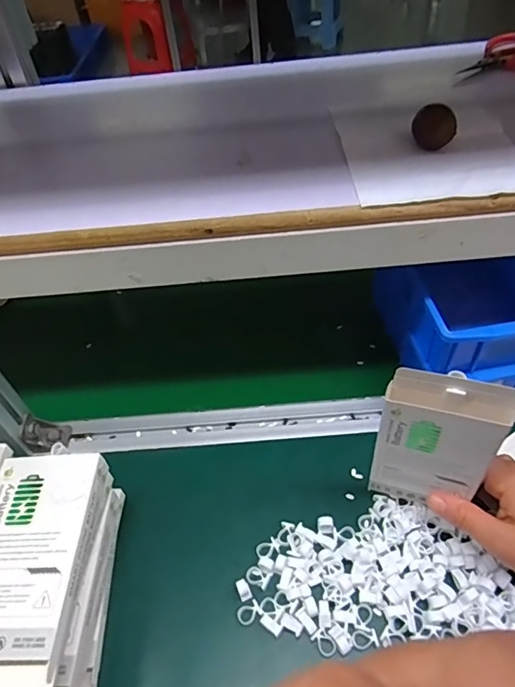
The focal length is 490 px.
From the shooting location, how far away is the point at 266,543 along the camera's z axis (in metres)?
0.405

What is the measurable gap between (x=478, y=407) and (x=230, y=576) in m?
0.234

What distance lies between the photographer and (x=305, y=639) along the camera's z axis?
358 mm

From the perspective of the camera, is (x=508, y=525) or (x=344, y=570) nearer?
(x=508, y=525)

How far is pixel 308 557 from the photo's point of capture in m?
0.389

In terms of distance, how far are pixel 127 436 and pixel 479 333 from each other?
1.137 ft

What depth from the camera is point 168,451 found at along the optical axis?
473 millimetres

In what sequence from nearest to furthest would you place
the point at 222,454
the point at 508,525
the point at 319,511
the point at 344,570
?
the point at 508,525 < the point at 344,570 < the point at 319,511 < the point at 222,454

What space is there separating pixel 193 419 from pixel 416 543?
0.242 meters

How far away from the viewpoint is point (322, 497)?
0.432 metres

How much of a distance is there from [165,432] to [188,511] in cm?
9.8

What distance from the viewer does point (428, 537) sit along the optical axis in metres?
0.389

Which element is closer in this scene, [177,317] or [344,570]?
[344,570]

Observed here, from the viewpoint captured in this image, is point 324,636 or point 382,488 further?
point 382,488

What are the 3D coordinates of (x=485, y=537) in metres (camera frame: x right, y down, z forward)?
(0.164, 0.140, 0.349)

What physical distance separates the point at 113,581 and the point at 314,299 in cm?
39.5

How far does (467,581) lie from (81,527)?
288 millimetres

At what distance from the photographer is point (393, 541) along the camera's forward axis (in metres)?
0.392

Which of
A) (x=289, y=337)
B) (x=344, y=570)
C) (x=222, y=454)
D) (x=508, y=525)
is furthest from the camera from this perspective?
(x=289, y=337)

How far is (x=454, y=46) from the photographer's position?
51.7 centimetres

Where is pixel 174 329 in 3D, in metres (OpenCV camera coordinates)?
(-0.117, -0.020, 0.686)

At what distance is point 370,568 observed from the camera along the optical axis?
380mm

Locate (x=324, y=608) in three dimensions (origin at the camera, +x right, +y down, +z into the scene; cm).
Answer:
(5.0, 19.8, 36.4)
